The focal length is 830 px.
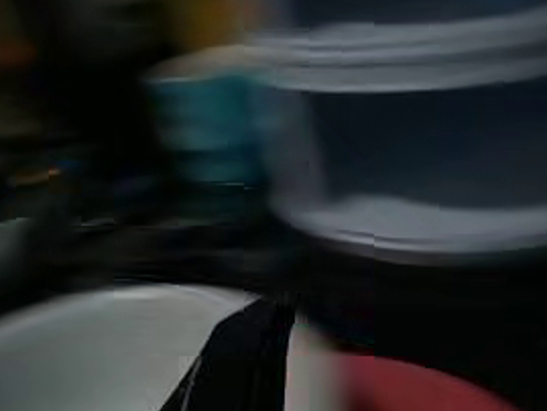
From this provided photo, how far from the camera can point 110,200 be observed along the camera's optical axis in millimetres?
578

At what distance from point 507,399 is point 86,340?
153mm

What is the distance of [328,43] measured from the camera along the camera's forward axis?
15.45 inches

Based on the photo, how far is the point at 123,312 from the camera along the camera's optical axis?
0.298 metres

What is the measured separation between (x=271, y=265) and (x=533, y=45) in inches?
7.19

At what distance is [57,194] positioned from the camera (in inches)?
22.67

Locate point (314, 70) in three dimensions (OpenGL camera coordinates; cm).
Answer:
(2.1, 6.7, -39.9)

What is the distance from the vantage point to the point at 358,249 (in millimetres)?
424

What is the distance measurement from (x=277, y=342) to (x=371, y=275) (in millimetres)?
329

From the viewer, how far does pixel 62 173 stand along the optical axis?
0.593 meters

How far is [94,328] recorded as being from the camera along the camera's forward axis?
29.8 centimetres

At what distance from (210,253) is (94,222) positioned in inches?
4.01

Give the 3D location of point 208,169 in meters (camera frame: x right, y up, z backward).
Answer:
(-0.042, 0.025, -0.566)

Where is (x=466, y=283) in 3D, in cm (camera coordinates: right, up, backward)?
(9.4, -3.8, -39.2)

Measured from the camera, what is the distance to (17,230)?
53.8cm

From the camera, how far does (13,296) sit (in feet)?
1.518
